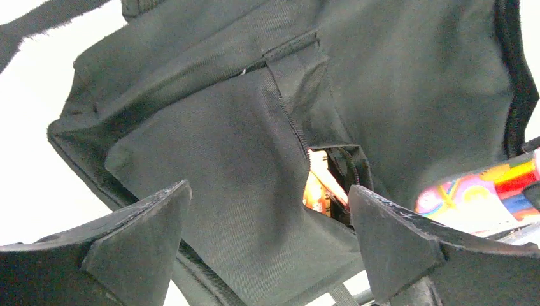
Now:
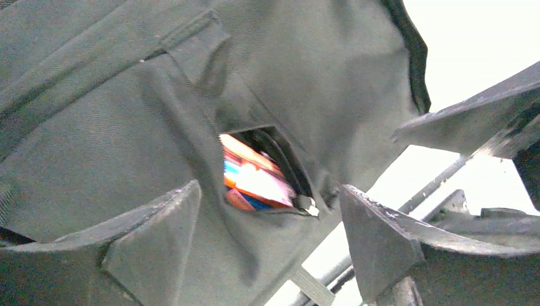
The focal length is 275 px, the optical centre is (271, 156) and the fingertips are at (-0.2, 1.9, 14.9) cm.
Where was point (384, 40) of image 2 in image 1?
[487, 79]
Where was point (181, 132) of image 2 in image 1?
[269, 141]
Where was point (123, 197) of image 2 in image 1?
[212, 189]
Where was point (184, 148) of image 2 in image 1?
[271, 157]
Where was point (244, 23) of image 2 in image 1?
[344, 47]
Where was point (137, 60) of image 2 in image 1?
[240, 70]
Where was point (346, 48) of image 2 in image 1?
[441, 82]
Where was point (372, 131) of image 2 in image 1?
[447, 170]
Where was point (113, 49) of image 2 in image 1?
[223, 57]
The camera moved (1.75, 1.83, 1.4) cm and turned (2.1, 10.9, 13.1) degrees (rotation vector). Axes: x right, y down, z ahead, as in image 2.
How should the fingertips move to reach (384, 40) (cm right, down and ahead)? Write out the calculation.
Match in image 1: (487, 79)
Lens distortion: small
Without the rotation = (487, 79) rotated by (-2.1, -10.9, -13.1) degrees = (393, 62)
Parallax in y = 62 - 40 = 22 px
Pixels from centre = 62 - 156 = -94 px
Depth = (focal length · move down - pixels from centre · move ahead) / parallax = (275 · 1.83 - (-94) · 1.4) / 22 = (503.25 - (-131.6)) / 22 = 634.85 / 22 = 28.9 cm
Right of the camera ≈ 12.0 cm
Down from the camera ≈ -12.3 cm
From the fingertips = (right, down, depth) - fingertips = (12.0, -12.3, 28.9) - (-0.2, 1.9, 14.9) = (12.2, -14.2, 14.0) cm
Between the fingers? no
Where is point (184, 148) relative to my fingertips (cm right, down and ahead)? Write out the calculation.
Match in image 1: (271, 157)
Lens distortion: small
Without the rotation = (271, 157) rotated by (-2.1, -10.9, -13.1) degrees = (220, 173)
Parallax in x = 220 - 184 = 36 px
Pixels from centre = 220 - 271 = -51 px
Depth = (focal length · move right - pixels from centre · move ahead) / parallax = (275 · 1.75 - (-51) · 1.4) / 36 = (481.25 - (-71.4)) / 36 = 552.65 / 36 = 15.4 cm
Right of the camera = (x - centre x) · depth / focal length = (184 - 271) · 15.4 / 275 = -4.9 cm
Down from the camera = (y - centre y) · depth / focal length = (148 - 156) · 15.4 / 275 = -0.4 cm
From the fingertips = (right, down, depth) - fingertips = (-4.9, -0.4, 15.4) - (-0.2, 1.9, 14.9) = (-4.7, -2.3, 0.5) cm
Between the fingers? no
